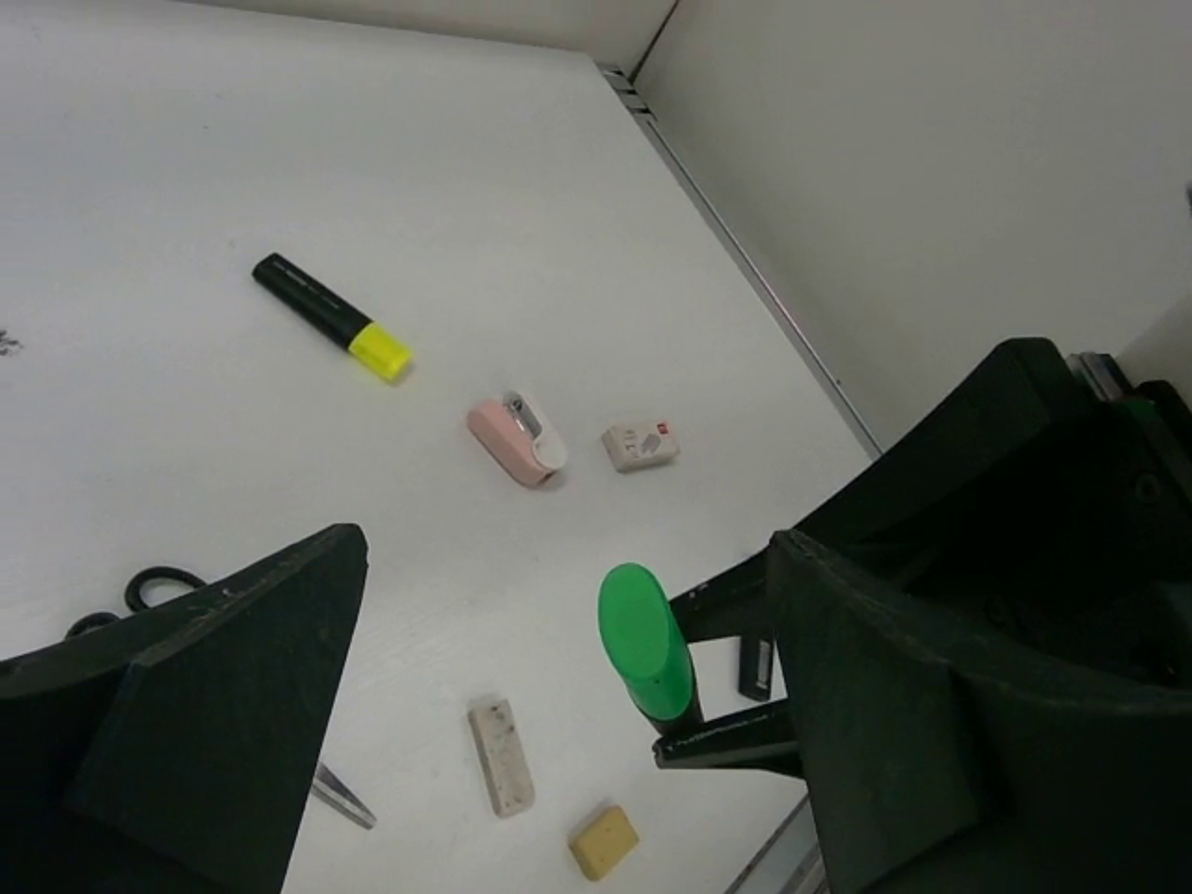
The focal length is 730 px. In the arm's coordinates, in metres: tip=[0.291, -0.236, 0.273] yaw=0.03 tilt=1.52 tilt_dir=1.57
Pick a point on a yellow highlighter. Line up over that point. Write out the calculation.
Yellow highlighter: pixel (338, 317)
Where the gripper would land: (283, 778)
Offset right in the image ≈ -0.034 m, after correcting for the viewing angle (in raw pixels, the point is right of the landing spot)
Offset up in the image ≈ 0.254 m
Image right, in the arm's axes = (cos(yaw), sin(yaw)) = (cos(0.03), sin(0.03)) = (1.000, 0.030)
Image up, in the arm's axes = (-sin(yaw), cos(yaw)) = (-0.030, 1.000)
Move = offset right * image right + offset up * image up = -0.034 * (1.000, 0.030) + 0.254 * (-0.030, 1.000) = (-0.042, 0.253) m
Goal = tip + move = (0.291, -0.236) + (-0.042, 0.253) = (0.249, 0.017) m
Distance to move = sqrt((-0.042)^2 + 0.253^2) = 0.256 m
Lined up before moving (within 0.02 m)? 0.256 >= 0.02, so no
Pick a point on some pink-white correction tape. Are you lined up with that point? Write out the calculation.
Pink-white correction tape: pixel (516, 442)
Where the gripper would land: (283, 778)
Offset right in the image ≈ 0.087 m
Offset up in the image ≈ 0.202 m
Image right, in the arm's axes = (cos(yaw), sin(yaw)) = (cos(0.03), sin(0.03)) = (1.000, 0.030)
Image up, in the arm's axes = (-sin(yaw), cos(yaw)) = (-0.030, 1.000)
Move = offset right * image right + offset up * image up = 0.087 * (1.000, 0.030) + 0.202 * (-0.030, 1.000) = (0.081, 0.205) m
Goal = tip + move = (0.291, -0.236) + (0.081, 0.205) = (0.372, -0.031) m
Distance to move = sqrt(0.081^2 + 0.205^2) = 0.220 m
Lined up (within 0.02 m)? 0.220 >= 0.02, so no
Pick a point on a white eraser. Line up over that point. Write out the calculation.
White eraser: pixel (637, 449)
Where the gripper would land: (283, 778)
Offset right in the image ≈ 0.184 m
Offset up in the image ≈ 0.239 m
Image right, in the arm's axes = (cos(yaw), sin(yaw)) = (cos(0.03), sin(0.03)) = (1.000, 0.030)
Image up, in the arm's axes = (-sin(yaw), cos(yaw)) = (-0.030, 1.000)
Move = offset right * image right + offset up * image up = 0.184 * (1.000, 0.030) + 0.239 * (-0.030, 1.000) = (0.177, 0.245) m
Goal = tip + move = (0.291, -0.236) + (0.177, 0.245) = (0.468, 0.009) m
Distance to move = sqrt(0.177^2 + 0.245^2) = 0.302 m
Lined up before moving (within 0.02 m)? 0.302 >= 0.02, so no
